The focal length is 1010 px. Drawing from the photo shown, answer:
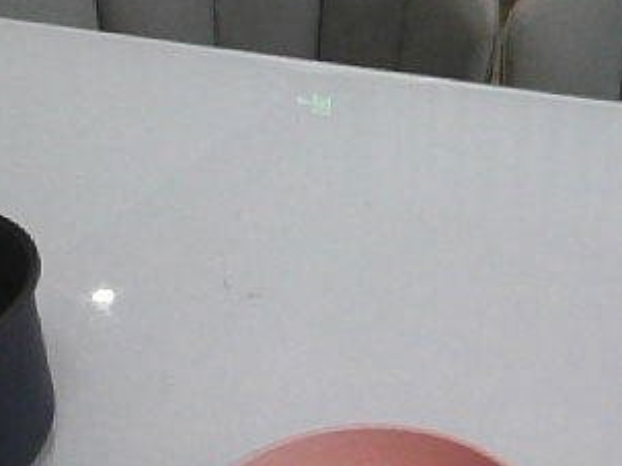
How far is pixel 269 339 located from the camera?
1.844 ft

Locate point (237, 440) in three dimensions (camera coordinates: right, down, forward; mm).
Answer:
(-35, 99, 487)

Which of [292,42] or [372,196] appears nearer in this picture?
[372,196]

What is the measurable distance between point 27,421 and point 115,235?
0.760ft

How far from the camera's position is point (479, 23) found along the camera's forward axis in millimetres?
1087

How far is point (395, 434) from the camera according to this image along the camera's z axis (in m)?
0.404

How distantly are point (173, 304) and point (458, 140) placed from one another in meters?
0.307

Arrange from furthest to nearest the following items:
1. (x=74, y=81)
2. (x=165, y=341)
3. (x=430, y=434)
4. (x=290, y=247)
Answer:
1. (x=74, y=81)
2. (x=290, y=247)
3. (x=165, y=341)
4. (x=430, y=434)

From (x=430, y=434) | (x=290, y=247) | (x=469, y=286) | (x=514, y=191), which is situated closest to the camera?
(x=430, y=434)

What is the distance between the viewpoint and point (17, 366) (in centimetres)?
44.4

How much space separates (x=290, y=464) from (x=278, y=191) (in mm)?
351

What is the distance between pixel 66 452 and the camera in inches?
19.09

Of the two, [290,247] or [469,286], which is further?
[290,247]

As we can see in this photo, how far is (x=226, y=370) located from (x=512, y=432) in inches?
6.06

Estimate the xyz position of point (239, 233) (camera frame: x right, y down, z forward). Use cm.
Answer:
(-4.7, 0.0, 67.6)

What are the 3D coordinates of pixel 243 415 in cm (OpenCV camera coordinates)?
(-3.3, 9.0, 50.4)

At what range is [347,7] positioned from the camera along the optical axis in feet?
4.090

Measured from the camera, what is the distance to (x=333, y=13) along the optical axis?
4.145ft

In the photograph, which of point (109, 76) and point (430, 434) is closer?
point (430, 434)

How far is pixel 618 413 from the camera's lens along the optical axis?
1.614 ft

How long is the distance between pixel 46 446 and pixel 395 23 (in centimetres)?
82.7

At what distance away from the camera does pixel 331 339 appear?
56.0 centimetres

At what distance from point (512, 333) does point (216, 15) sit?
0.821 metres
